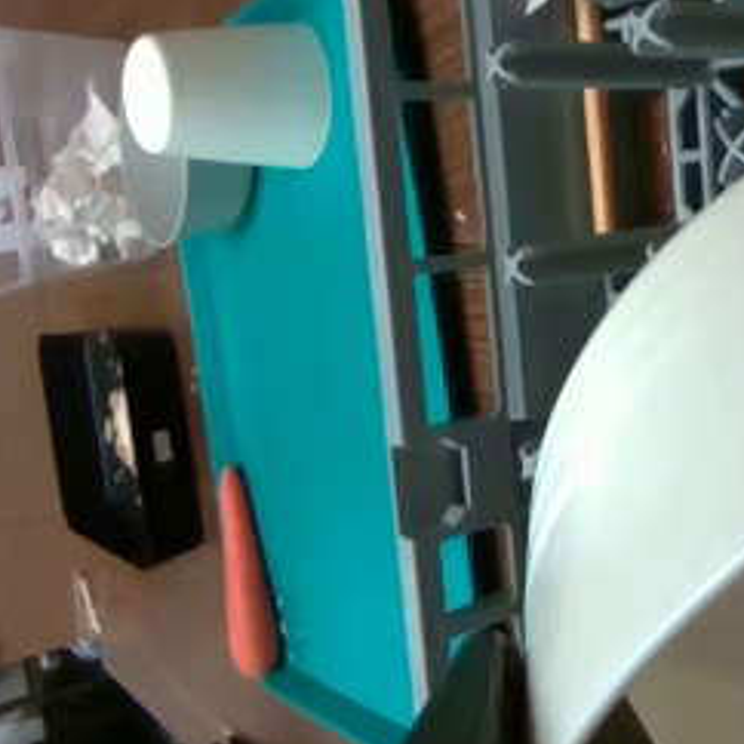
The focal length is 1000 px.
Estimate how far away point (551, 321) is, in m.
0.304
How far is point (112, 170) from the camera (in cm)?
73.2
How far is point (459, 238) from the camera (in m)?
0.435
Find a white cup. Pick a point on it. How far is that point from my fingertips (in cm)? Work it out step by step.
Where the fingertips would meet: pixel (524, 688), depth ≈ 9.5 cm
White cup: pixel (232, 81), depth ≈ 47.2 cm
Forward = object depth − fingertip depth = 47.2 − 9.5 = 37.7 cm
Right of the fingertips ≈ -13.9 cm
Down from the fingertips ≈ -14.9 cm
Straight-line distance = √(forward² + right² + down²) = √(37.7² + (-13.9)² + (-14.9)²) = 42.9 cm
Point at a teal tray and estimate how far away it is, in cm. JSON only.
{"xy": [278, 275], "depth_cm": 59.0}
